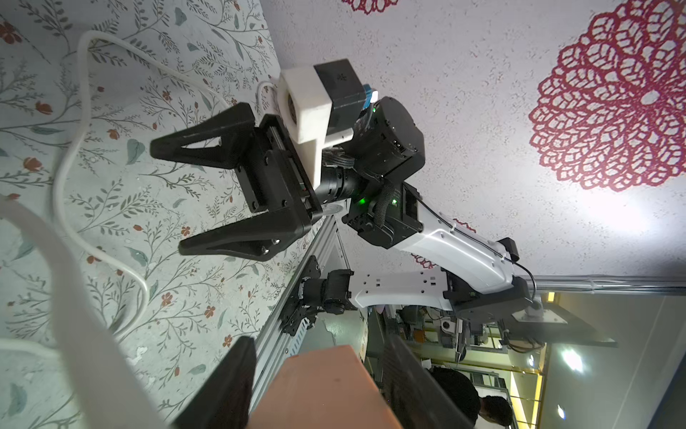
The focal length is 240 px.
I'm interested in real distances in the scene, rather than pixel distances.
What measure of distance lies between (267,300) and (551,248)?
2.624ft

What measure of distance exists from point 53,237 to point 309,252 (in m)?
0.463

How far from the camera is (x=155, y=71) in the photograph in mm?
320

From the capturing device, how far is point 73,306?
0.229m

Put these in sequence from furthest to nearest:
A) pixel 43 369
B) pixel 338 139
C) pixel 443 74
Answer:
pixel 443 74, pixel 43 369, pixel 338 139

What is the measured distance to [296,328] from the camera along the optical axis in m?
0.526

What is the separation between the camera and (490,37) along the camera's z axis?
52.5 cm

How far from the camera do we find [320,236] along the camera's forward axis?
688 millimetres

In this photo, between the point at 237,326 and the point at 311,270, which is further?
the point at 311,270

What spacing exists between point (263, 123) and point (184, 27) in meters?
0.293

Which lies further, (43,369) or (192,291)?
(192,291)

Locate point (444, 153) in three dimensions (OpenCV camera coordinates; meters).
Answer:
(0.327, -0.154, 0.663)

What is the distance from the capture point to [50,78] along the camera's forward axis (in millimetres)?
229

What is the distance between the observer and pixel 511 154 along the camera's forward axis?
24.13 inches

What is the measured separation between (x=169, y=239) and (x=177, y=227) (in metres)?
0.019

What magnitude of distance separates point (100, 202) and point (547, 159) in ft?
2.844

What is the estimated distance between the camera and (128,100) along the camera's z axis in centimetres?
28.7

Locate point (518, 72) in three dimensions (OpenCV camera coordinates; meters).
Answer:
(0.434, -0.294, 0.537)

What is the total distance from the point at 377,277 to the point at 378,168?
1.150 feet

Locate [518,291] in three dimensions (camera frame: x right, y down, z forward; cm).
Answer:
(27.9, 10.7, 34.6)

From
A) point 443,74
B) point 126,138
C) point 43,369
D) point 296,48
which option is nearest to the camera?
point 43,369

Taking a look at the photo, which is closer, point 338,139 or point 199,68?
point 338,139

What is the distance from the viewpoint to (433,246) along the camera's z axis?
0.306 m
